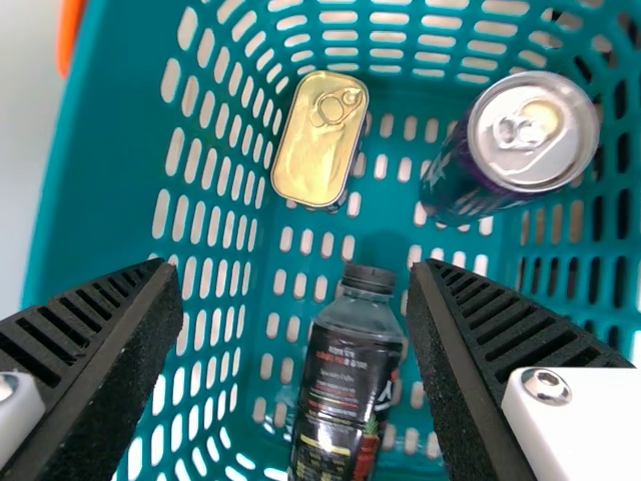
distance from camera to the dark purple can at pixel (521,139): 17 cm.
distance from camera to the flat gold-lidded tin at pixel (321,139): 29 cm.
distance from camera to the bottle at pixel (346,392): 26 cm.
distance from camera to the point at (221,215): 26 cm.
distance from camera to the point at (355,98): 29 cm.
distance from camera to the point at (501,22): 24 cm.
